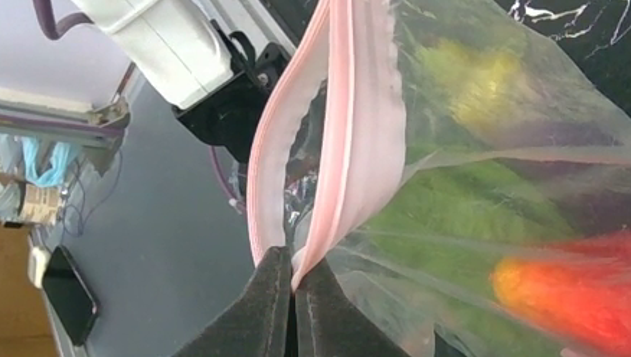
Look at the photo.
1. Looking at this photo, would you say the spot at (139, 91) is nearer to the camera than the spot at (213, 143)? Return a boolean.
False
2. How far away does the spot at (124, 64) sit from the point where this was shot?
The depth is 82.2 cm.
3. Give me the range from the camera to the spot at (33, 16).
Roughly 71.9 cm.
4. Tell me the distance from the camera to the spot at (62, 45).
Around 76.4 cm.
